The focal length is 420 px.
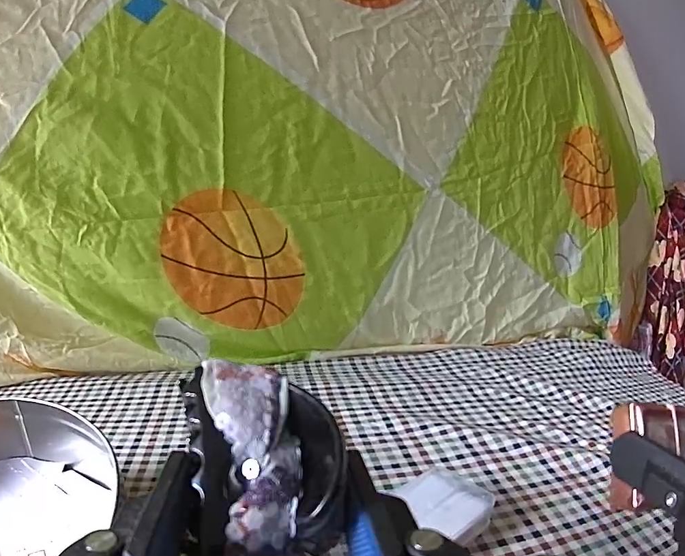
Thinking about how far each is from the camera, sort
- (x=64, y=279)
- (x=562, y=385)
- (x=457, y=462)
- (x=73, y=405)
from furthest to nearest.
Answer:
1. (x=562, y=385)
2. (x=64, y=279)
3. (x=73, y=405)
4. (x=457, y=462)

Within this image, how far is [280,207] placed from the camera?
1.449 ft

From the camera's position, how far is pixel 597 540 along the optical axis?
19.4 centimetres

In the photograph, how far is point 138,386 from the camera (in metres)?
0.404

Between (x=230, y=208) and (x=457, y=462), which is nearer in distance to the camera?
(x=457, y=462)

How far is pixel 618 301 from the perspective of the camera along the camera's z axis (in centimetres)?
59.1

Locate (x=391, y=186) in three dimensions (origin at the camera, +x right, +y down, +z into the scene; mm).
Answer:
(59, -108, 479)

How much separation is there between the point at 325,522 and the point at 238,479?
2.4 cm

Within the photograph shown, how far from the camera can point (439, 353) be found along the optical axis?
527 mm

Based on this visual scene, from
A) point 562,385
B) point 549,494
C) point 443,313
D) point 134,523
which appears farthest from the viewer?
point 443,313

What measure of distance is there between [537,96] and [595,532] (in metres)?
0.552

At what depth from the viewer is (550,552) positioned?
0.191 meters

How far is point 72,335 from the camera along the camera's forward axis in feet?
1.335

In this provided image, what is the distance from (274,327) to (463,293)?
9.78 inches

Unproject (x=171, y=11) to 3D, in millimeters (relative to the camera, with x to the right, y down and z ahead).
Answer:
(-166, -309, 368)

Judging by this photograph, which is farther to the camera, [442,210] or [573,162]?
[573,162]

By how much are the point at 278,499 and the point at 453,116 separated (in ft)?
1.660

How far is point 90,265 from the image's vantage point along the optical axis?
0.388 meters

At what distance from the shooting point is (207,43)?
0.388 metres

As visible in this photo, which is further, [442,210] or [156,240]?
[442,210]

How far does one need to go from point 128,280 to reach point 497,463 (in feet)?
1.307

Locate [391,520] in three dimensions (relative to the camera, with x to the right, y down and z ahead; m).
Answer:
(0.013, 0.051, 0.079)

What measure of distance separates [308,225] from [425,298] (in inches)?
6.87
